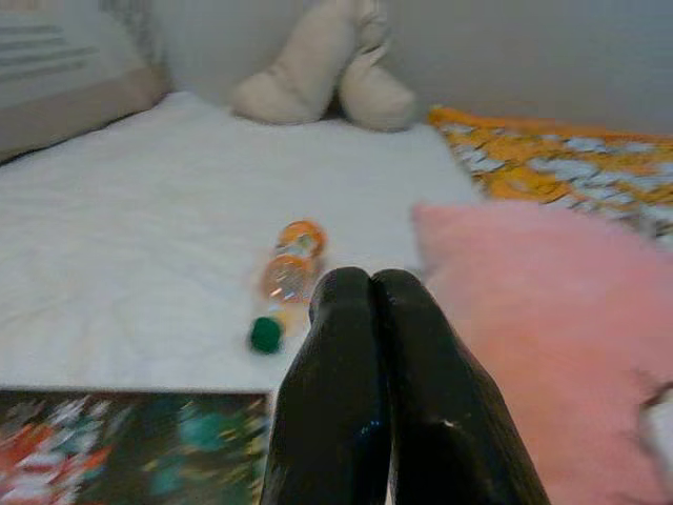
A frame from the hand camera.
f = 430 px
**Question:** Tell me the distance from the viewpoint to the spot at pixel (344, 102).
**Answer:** ~42.3 inches

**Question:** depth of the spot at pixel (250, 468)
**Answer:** ~10.8 inches

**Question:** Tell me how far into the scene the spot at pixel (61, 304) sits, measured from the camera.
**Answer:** ~16.2 inches

